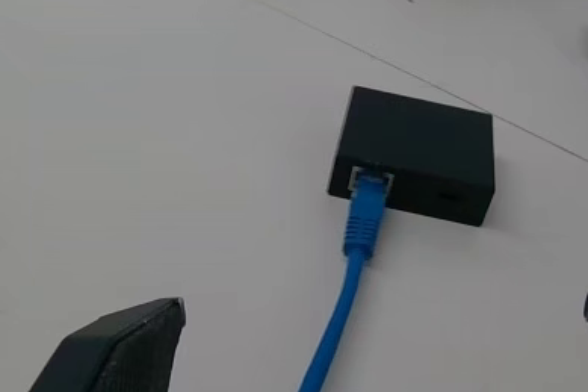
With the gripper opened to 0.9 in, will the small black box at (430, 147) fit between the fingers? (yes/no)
no
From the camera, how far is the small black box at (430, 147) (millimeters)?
~213 mm
